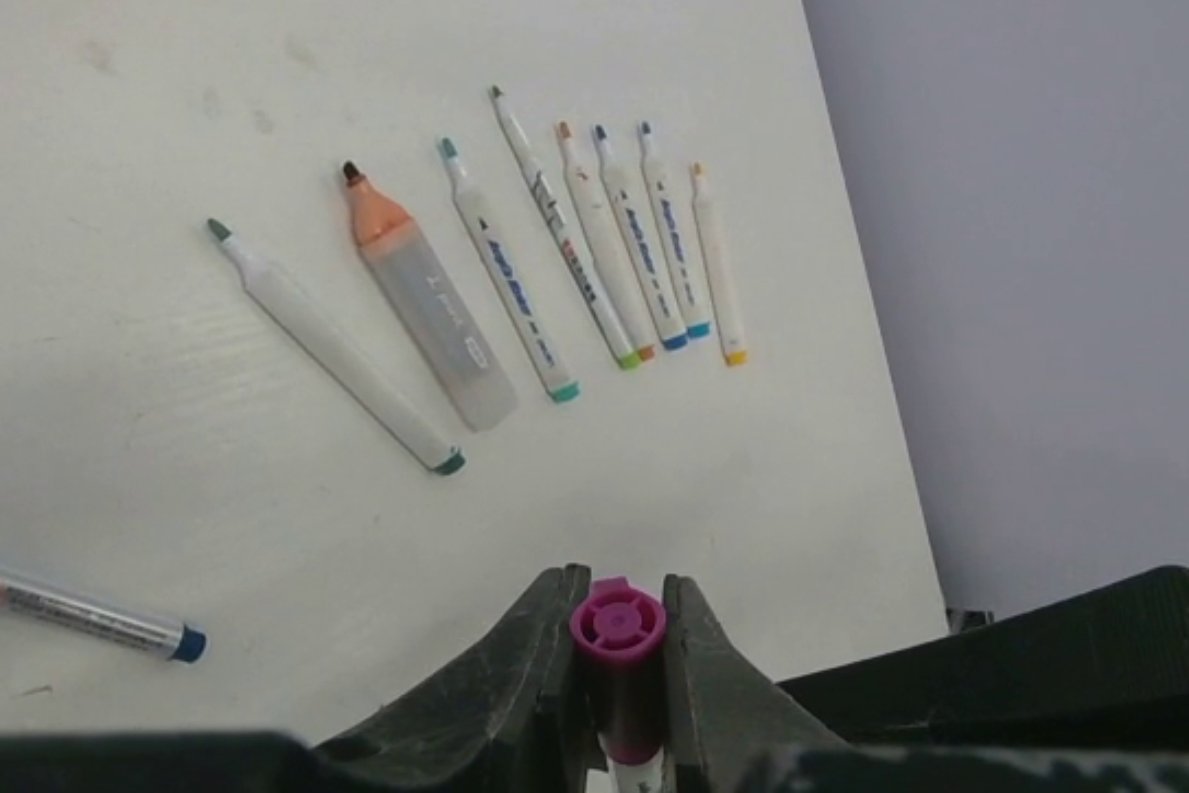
(1) how long is the orange highlighter actually, not in the image
(a) 228 mm
(b) 153 mm
(c) 103 mm
(d) 340 mm
Solution: c
(2) How much is the width of the orange highlighter, in mm? No need to be exact.
Solution: 22 mm
(3) What is the depth value of the magenta-capped pen?
(a) 57 mm
(b) 116 mm
(c) 473 mm
(d) 234 mm
Solution: b
